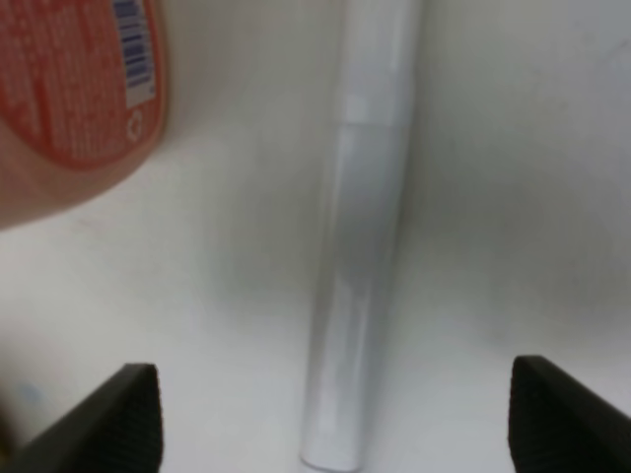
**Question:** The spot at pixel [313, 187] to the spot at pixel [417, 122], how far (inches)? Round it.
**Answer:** As the crow flies, the spot at pixel [313, 187] to the spot at pixel [417, 122] is 1 in.

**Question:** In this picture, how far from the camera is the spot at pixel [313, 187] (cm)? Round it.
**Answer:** Along the camera's viewing axis, the spot at pixel [313, 187] is 14 cm out.

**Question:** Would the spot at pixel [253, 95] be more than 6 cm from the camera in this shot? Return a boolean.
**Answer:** True

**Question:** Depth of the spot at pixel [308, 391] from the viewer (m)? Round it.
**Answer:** Measured from the camera, the spot at pixel [308, 391] is 0.16 m away.

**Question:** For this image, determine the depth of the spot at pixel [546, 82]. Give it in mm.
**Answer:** The range from the camera to the spot at pixel [546, 82] is 126 mm.

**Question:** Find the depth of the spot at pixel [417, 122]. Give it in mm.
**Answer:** The spot at pixel [417, 122] has a depth from the camera of 130 mm.

